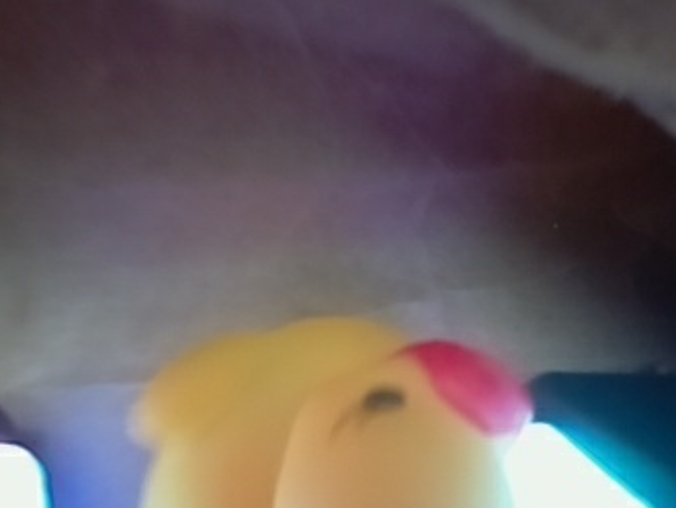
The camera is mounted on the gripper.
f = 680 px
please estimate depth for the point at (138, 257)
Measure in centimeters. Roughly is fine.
about 9cm
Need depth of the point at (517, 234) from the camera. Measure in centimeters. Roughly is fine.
about 10cm
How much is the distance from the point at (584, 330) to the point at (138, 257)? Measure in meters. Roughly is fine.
about 0.06m
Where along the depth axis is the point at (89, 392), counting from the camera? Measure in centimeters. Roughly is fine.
about 8cm
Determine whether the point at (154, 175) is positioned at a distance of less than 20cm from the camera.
yes
